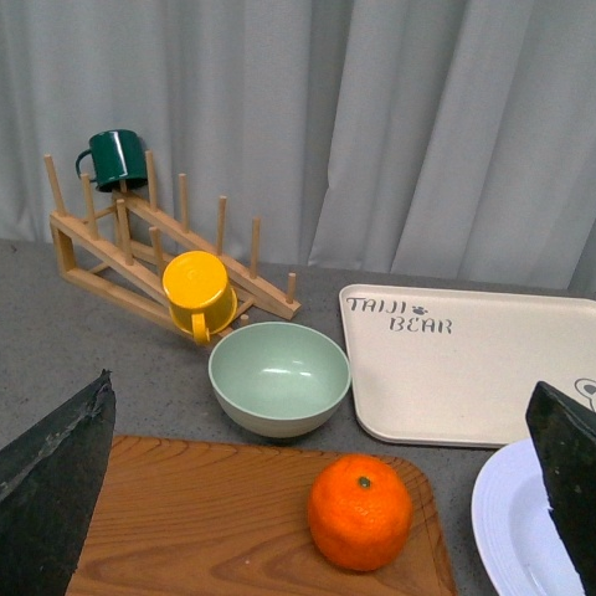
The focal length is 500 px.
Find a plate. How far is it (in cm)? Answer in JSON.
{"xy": [527, 561], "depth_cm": 36.8}
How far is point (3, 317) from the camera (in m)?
0.61
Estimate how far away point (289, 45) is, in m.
0.58
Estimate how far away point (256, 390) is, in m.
0.51
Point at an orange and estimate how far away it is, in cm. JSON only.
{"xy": [359, 502], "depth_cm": 33.2}
